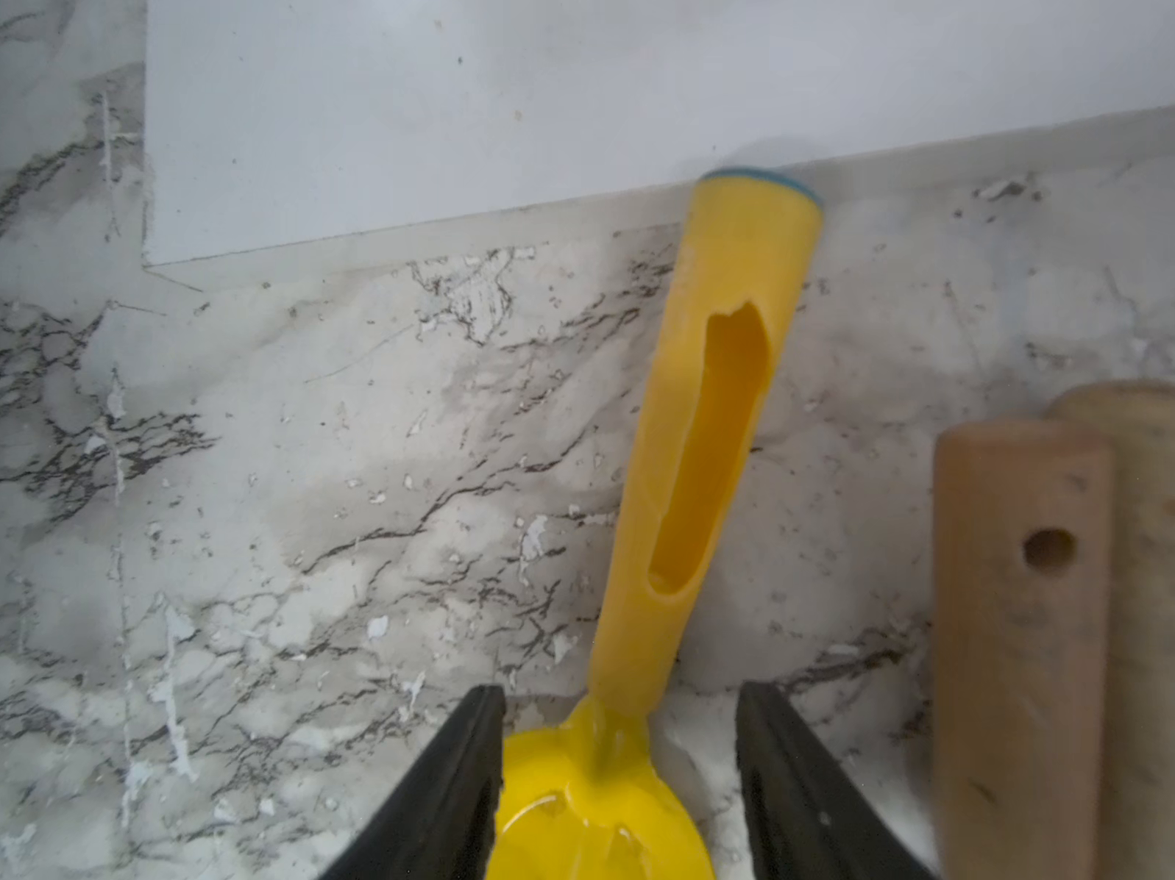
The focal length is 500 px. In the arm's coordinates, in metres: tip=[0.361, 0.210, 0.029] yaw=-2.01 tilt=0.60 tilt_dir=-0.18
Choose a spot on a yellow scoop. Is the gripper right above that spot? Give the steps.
Yellow scoop: at (592, 819)
Where the gripper would land: (616, 704)
Offset right in the picture ≈ -0.007 m
Offset up in the picture ≈ -0.028 m
Picture right, in the arm's axes = (cos(yaw), sin(yaw)) = (cos(-2.01), sin(-2.01)) = (-0.425, -0.905)
Picture up, in the arm's axes = (-sin(yaw), cos(yaw)) = (0.905, -0.425)
Move = offset right × picture right + offset up × picture up = -0.007 × (-0.425, -0.905) + (-0.028) × (0.905, -0.425) = (-0.022, 0.018) m
Target = tip + move = (0.361, 0.210) + (-0.022, 0.018) = (0.339, 0.228) m
Length of the move = √((-0.022)² + 0.018²) = 0.028 m
Lined up (within 0.02 m)? 0.028 ≥ 0.02, so no
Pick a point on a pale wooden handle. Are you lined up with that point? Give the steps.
Pale wooden handle: at (1019, 473)
Where the gripper would land: (616, 704)
Offset right in the picture ≈ 0.065 m
Offset up in the picture ≈ 0.044 m
Picture right, in the arm's axes = (cos(yaw), sin(yaw)) = (cos(-2.01), sin(-2.01)) = (-0.425, -0.905)
Picture up, in the arm's axes = (-sin(yaw), cos(yaw)) = (0.905, -0.425)
Move = offset right × picture right + offset up × picture up = 0.065 × (-0.425, -0.905) + 0.044 × (0.905, -0.425) = (0.012, -0.078) m
Target = tip + move = (0.361, 0.210) + (0.012, -0.078) = (0.373, 0.132) m
Length of the move = √(0.012² + (-0.078)²) = 0.079 m
Lined up (within 0.02 m)? 0.079 ≥ 0.02, so no
